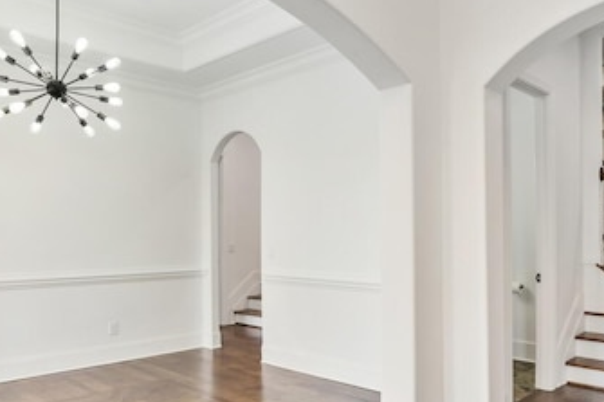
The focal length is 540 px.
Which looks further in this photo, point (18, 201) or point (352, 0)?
point (18, 201)

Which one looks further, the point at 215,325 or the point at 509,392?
the point at 215,325

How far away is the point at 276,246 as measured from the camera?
5.77 meters

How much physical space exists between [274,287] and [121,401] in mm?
1880

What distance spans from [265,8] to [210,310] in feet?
11.5

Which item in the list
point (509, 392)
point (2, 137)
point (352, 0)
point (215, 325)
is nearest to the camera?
point (352, 0)

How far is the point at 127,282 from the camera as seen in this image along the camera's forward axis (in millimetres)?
6164

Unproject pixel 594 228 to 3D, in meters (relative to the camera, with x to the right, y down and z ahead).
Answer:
(2.80, 0.26, 4.90)

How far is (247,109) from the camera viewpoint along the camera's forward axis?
616 centimetres

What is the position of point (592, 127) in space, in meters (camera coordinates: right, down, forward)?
(2.79, -0.70, 4.99)

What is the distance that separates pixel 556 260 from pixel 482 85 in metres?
2.09

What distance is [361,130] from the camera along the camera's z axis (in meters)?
4.91

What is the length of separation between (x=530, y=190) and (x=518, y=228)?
0.41 m

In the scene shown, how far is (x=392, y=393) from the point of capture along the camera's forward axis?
10.2 feet

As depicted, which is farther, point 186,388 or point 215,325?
point 215,325

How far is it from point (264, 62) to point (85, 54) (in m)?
1.74

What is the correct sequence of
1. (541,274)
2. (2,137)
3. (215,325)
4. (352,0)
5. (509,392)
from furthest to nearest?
(215,325) > (2,137) > (541,274) > (509,392) > (352,0)

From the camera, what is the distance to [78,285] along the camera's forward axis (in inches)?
229

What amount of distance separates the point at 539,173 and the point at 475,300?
6.37 ft

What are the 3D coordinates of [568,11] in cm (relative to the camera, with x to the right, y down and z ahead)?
(137, -96, 273)

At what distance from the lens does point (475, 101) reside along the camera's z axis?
3122 millimetres

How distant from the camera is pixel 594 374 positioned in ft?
13.9

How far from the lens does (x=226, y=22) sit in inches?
215
